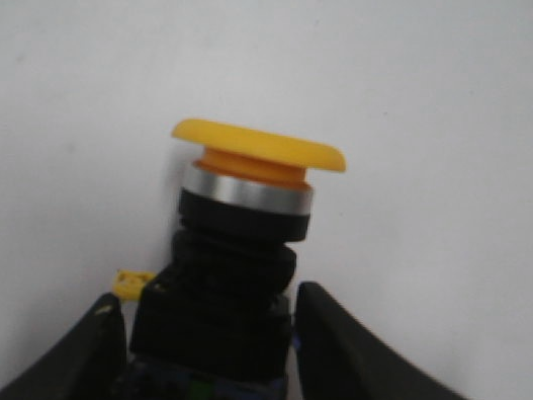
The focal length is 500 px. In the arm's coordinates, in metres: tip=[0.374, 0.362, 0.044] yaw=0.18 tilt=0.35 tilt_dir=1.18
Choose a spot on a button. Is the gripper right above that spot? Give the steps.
Button: at (240, 233)
Going straight down, the gripper lands at: (218, 327)
Error right in the image ≈ 0.002 m
Error up in the image ≈ 0.024 m
Image right, in the arm's axes = (cos(yaw), sin(yaw)) = (cos(0.18), sin(0.18)) = (0.984, 0.179)
Image up, in the arm's axes = (-sin(yaw), cos(yaw)) = (-0.179, 0.984)
Move = error right × image right + error up × image up = 0.002 × (0.984, 0.179) + 0.024 × (-0.179, 0.984) = (-0.002, 0.024) m
Goal = tip + move = (0.374, 0.362) + (-0.002, 0.024) = (0.372, 0.386) m
Length of the move = √((-0.002)² + 0.024²) = 0.024 m
Lined up (within 0.02 m)? 0.024 ≥ 0.02, so no
